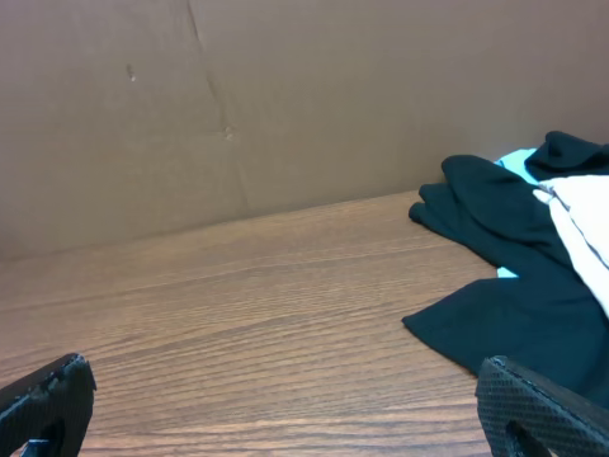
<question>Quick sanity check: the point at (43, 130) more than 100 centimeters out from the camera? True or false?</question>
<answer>false</answer>
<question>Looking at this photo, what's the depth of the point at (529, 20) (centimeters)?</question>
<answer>53.4 centimeters</answer>
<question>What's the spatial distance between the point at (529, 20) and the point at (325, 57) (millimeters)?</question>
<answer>263 millimeters</answer>
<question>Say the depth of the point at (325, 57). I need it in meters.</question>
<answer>0.543 meters</answer>
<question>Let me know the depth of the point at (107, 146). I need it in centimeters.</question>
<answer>58.4 centimeters</answer>
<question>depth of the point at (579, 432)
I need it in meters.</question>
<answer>0.066 meters</answer>
